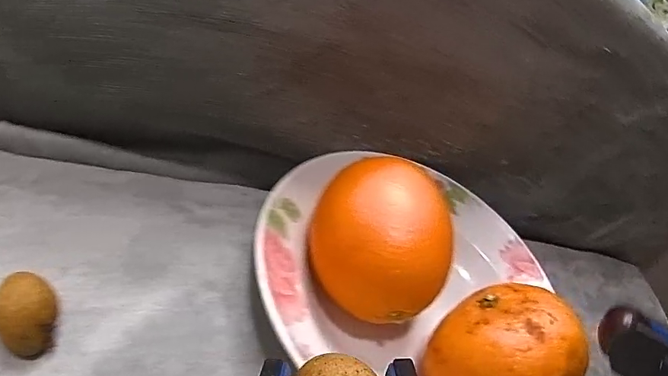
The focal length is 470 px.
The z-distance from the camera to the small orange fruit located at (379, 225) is 0.188 meters.
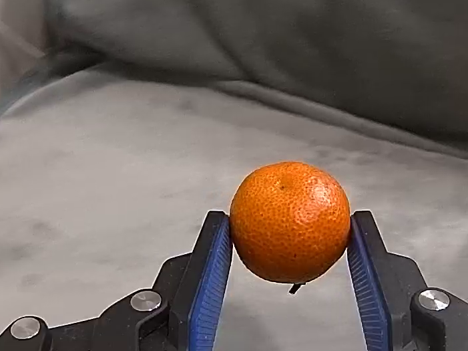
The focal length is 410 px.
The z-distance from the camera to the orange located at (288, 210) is 0.106 meters.
